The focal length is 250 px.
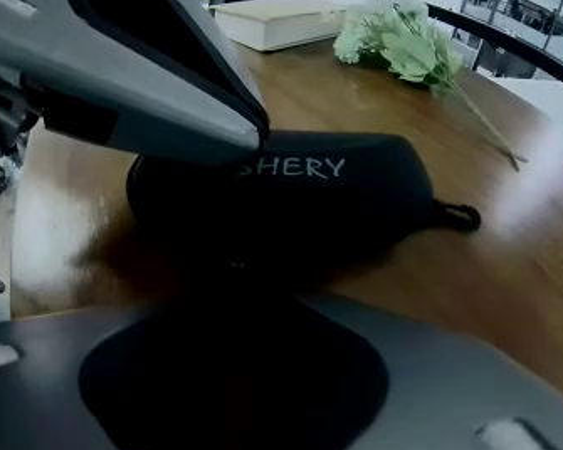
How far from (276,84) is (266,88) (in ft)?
0.04

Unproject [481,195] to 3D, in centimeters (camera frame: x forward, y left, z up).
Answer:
(17.4, -15.3, 1.4)

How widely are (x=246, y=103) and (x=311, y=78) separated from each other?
0.21 metres

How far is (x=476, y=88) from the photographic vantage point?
28.3 cm

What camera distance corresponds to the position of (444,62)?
9.21 inches

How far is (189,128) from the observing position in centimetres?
6.7

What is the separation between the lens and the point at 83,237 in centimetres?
12.7

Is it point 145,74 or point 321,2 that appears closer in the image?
point 145,74

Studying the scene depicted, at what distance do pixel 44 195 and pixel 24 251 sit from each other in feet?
0.15

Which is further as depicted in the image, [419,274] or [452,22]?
[452,22]

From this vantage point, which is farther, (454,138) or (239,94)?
(454,138)

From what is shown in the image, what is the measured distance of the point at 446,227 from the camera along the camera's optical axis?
157 mm

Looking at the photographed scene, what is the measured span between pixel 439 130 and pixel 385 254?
0.16 meters

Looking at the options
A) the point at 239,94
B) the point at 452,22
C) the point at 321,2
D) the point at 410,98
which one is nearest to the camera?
the point at 239,94

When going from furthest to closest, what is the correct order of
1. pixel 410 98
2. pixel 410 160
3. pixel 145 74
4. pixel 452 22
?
pixel 452 22, pixel 410 98, pixel 410 160, pixel 145 74

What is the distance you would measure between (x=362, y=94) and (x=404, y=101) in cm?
4.7

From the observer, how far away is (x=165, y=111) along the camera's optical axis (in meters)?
0.06

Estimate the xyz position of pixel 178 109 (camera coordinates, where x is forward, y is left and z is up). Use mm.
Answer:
(63, 29, 32)

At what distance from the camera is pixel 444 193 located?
17.3cm

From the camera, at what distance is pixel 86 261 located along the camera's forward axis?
0.12 metres

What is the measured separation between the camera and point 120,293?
0.379ft

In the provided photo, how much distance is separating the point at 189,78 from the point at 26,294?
5.74 inches

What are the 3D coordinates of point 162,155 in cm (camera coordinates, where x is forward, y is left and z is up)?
(7.4, 3.9, 2.1)
